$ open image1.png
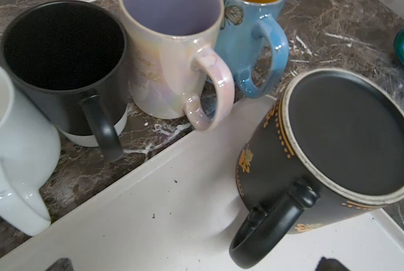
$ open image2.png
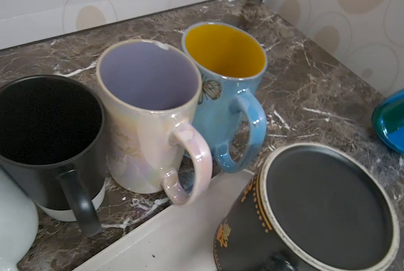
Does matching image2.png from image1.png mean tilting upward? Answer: Yes.
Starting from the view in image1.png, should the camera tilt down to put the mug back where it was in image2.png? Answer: No.
